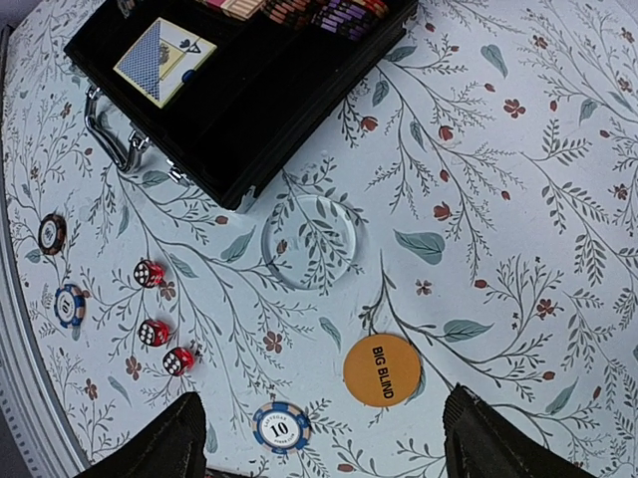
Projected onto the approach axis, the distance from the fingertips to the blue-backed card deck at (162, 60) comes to 208 millimetres.
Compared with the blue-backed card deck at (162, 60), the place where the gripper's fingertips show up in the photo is lower.
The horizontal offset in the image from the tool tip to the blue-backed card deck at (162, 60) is 129 millimetres left.
